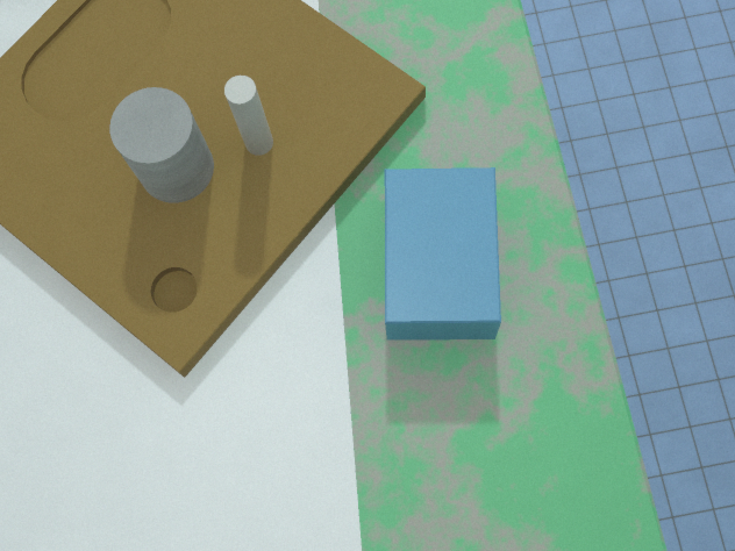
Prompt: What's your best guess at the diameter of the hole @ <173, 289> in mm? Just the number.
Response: 22

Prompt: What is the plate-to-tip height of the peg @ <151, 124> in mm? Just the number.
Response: 47

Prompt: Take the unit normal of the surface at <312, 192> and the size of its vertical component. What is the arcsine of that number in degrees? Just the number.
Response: 90

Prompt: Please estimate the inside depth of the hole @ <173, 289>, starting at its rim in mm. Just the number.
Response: 6

